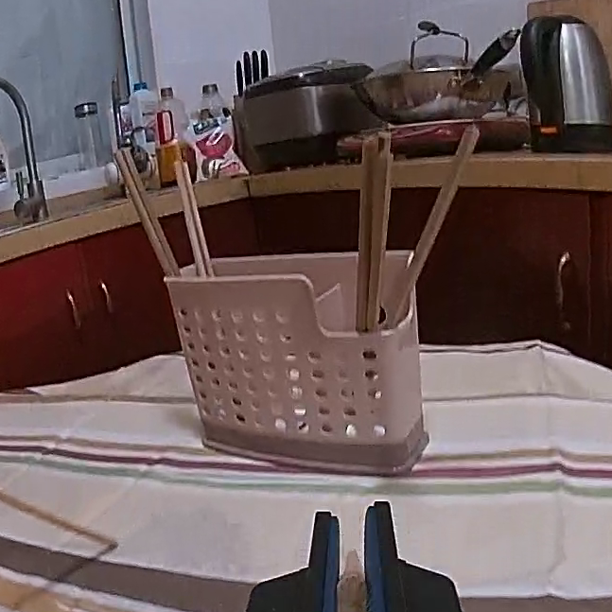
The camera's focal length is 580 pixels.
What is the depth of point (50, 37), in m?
1.376
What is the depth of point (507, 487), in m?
0.372
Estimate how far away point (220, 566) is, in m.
0.338
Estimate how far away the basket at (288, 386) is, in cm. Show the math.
Real span ~ 16.2 cm
Opposite edges: (291, 255), (301, 466)
Span in the image = sqrt((301 - 291)**2 + (466 - 255)**2) = 211 px
Distance = focal length * real span / span in the image = 580 * 16.2 / 211 = 44.5 cm
